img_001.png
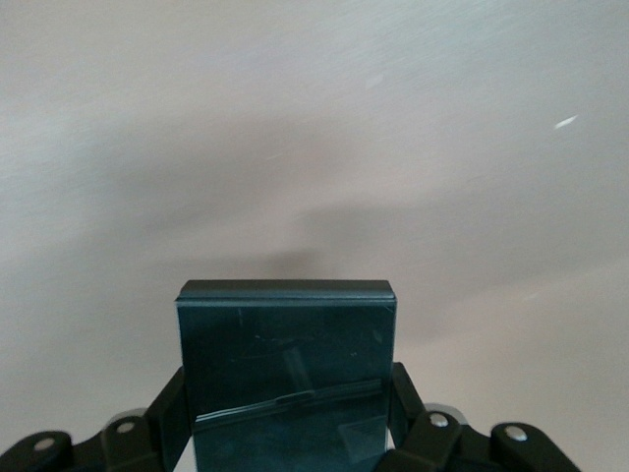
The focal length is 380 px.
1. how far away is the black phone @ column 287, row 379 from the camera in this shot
0.135 metres.
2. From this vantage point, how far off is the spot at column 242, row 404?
0.137 metres.
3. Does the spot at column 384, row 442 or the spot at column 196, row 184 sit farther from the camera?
The spot at column 196, row 184.
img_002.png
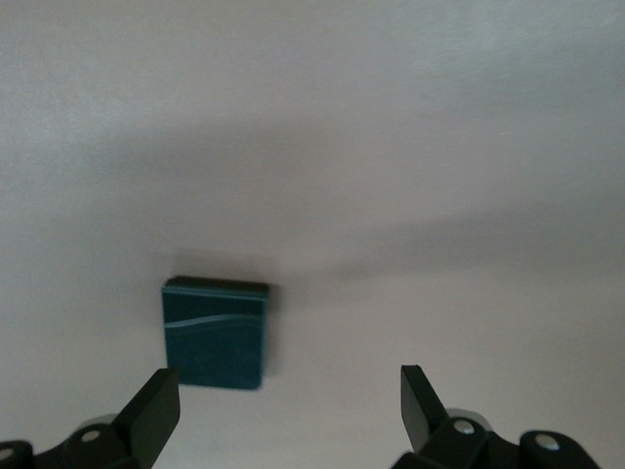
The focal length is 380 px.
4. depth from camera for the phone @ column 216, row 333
0.260 metres.
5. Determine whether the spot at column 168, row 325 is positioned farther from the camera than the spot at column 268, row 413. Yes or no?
No.
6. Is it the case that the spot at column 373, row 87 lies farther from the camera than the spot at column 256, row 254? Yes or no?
No.
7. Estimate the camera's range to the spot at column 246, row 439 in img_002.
0.317 metres.
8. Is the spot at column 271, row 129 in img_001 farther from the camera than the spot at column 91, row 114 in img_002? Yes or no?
No.
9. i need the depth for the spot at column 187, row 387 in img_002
0.298 metres.
